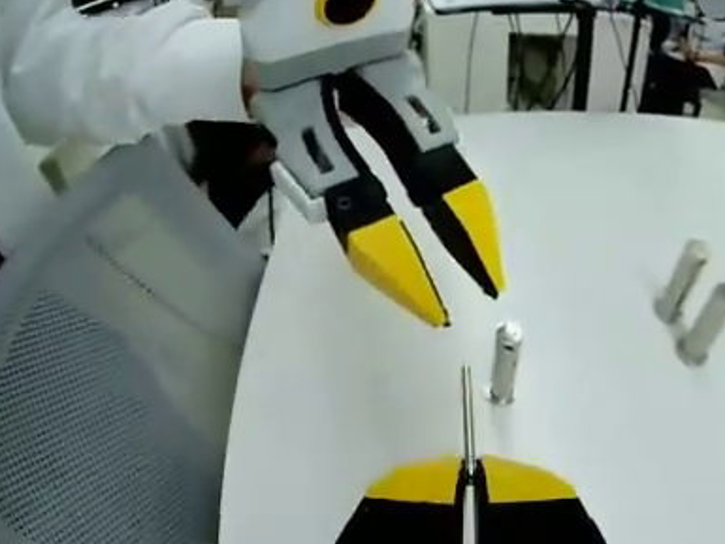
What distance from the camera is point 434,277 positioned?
0.304 meters

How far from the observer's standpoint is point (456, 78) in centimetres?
184.9

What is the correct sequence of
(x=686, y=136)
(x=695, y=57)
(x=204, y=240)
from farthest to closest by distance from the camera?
(x=695, y=57), (x=686, y=136), (x=204, y=240)

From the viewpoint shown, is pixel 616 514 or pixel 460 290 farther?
pixel 460 290

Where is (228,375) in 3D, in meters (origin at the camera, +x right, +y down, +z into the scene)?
(-0.110, 0.080, 0.304)

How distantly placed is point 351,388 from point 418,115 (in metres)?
0.165

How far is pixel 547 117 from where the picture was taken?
19.42 inches

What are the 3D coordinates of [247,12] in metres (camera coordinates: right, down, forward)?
(-0.056, -0.110, 0.143)

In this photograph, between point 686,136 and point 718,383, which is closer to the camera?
point 718,383

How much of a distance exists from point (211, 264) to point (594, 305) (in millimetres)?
302

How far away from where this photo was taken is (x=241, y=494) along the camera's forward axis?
0.673 ft

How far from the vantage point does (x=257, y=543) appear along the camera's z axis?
0.182 metres

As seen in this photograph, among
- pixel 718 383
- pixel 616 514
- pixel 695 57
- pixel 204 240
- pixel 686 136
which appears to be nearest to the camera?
pixel 616 514

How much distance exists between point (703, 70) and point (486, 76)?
1249mm

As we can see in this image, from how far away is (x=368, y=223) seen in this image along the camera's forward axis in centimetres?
15.2

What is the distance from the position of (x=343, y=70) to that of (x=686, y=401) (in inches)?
10.74

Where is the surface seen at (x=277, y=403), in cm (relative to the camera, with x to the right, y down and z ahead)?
(-5.8, 8.4, 24.9)

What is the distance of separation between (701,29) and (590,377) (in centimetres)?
236.5

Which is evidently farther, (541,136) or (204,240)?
(541,136)

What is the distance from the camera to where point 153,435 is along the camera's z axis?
227mm

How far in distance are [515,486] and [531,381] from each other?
15.3 centimetres

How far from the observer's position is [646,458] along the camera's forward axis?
16.5 cm

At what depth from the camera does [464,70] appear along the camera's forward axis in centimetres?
180.6
